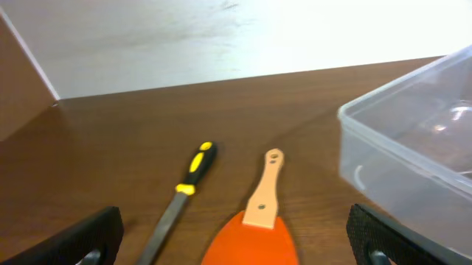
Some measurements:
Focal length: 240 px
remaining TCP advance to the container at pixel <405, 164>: 0.104 m
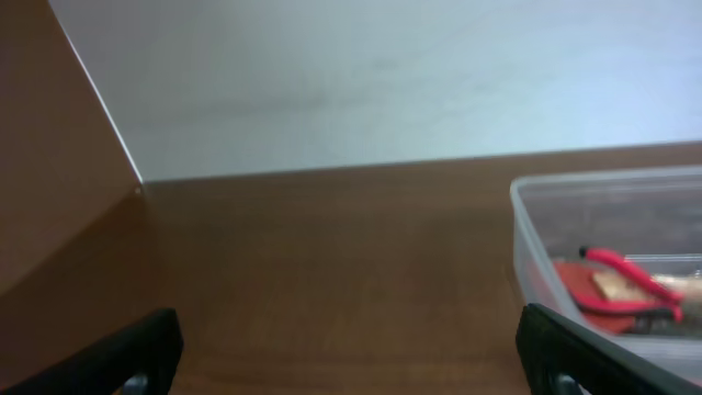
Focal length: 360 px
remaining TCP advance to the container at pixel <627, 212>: 0.230 m
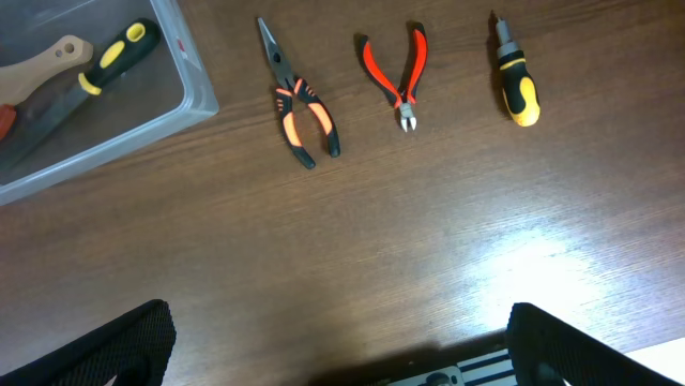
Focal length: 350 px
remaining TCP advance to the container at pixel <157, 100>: 0.321 m
